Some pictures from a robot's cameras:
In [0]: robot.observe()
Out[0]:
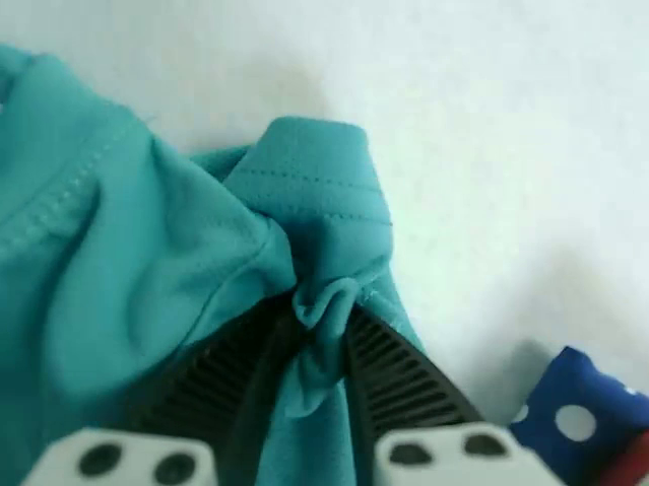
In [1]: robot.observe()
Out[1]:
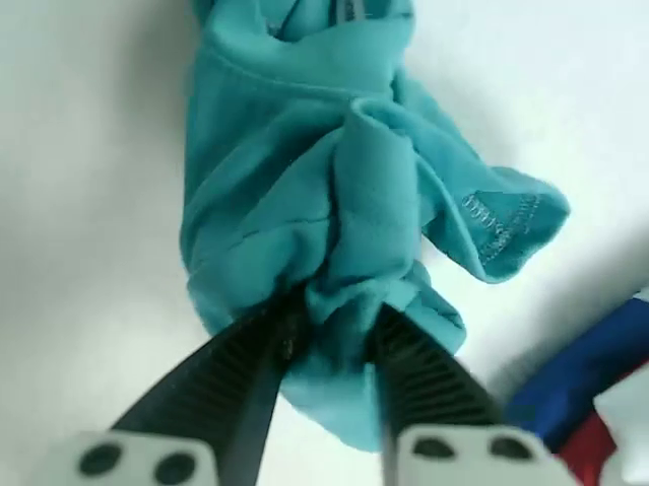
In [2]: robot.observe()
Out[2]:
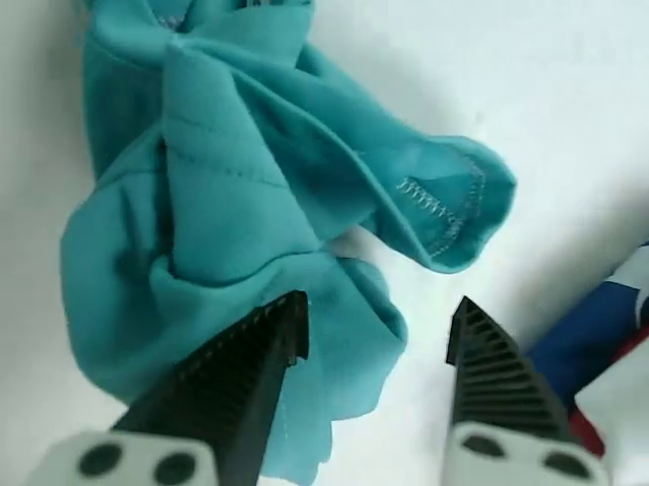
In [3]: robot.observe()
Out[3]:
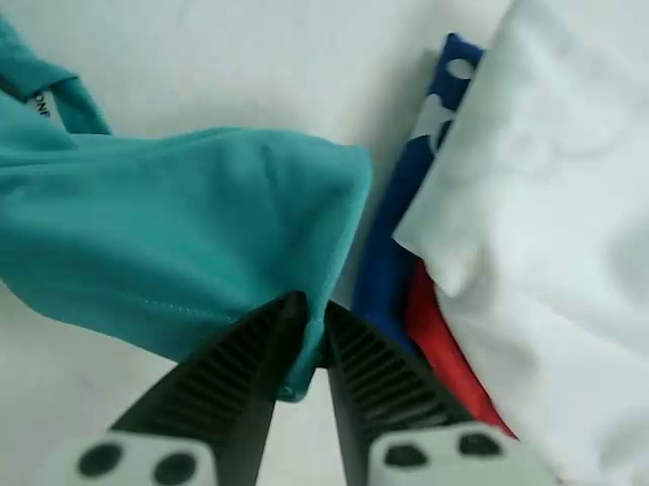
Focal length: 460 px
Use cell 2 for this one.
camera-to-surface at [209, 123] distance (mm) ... 118
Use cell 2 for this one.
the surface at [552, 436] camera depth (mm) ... 76
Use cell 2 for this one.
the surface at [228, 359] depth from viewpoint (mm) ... 103
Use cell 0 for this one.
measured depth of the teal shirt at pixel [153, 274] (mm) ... 105
